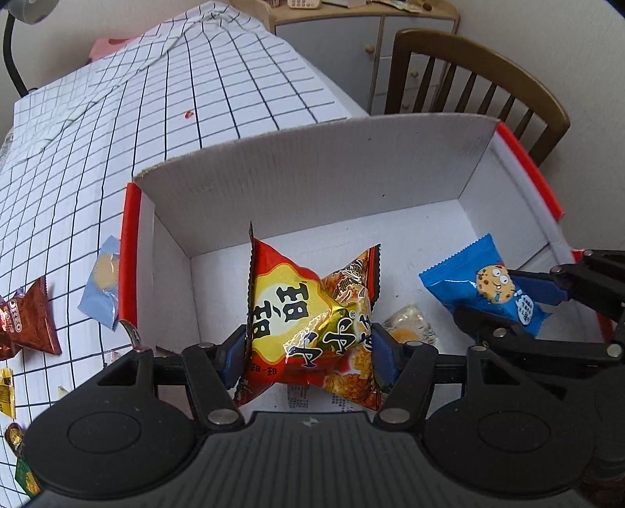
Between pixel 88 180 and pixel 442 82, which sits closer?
pixel 88 180

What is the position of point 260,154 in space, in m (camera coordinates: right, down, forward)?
(-0.031, -0.068, 0.178)

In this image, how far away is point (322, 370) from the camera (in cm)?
13.7

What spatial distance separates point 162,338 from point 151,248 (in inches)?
2.17

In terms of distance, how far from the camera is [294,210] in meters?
0.234

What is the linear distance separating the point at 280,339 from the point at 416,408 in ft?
0.257

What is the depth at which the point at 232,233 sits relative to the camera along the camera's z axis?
239mm

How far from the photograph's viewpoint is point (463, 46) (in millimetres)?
458

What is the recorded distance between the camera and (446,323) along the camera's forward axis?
0.730 ft

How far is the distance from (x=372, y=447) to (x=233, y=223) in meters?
0.203

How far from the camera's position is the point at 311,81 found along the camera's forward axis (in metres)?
0.377

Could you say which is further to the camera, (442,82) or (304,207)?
(442,82)

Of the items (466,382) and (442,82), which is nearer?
(466,382)

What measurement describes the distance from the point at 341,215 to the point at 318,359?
0.155m

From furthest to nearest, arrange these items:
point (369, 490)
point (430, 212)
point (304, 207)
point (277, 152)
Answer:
point (430, 212), point (304, 207), point (277, 152), point (369, 490)

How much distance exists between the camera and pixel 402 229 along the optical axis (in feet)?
0.858

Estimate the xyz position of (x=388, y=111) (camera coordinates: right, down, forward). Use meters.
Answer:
(0.214, -0.408, 0.707)

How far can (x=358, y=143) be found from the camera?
7.41 inches

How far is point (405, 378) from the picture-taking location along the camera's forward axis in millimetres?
77

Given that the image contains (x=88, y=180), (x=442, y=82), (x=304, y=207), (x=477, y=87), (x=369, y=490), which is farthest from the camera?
(x=442, y=82)

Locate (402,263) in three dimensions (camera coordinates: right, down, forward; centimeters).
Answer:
(8.1, 0.3, 24.8)

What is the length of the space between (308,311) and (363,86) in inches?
31.89

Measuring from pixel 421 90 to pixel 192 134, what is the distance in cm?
58.7
